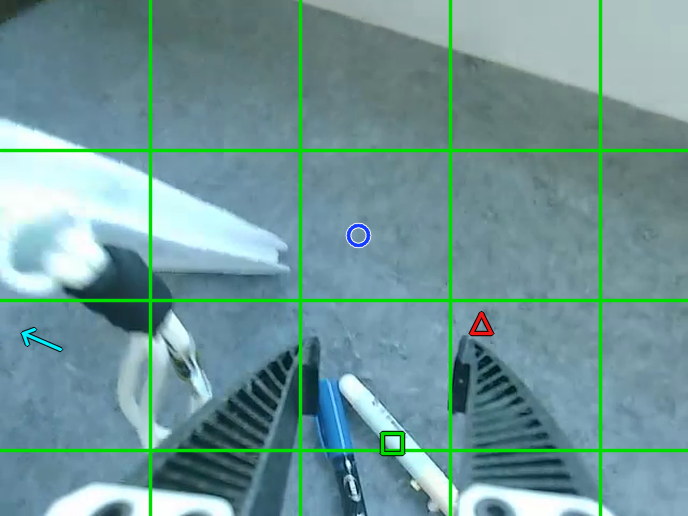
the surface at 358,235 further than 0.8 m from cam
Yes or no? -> no
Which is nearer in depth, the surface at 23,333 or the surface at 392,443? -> the surface at 392,443
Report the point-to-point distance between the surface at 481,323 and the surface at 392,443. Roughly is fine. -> 0.09 m
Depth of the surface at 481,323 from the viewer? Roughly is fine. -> 0.28 m
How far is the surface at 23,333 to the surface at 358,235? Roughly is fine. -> 0.22 m
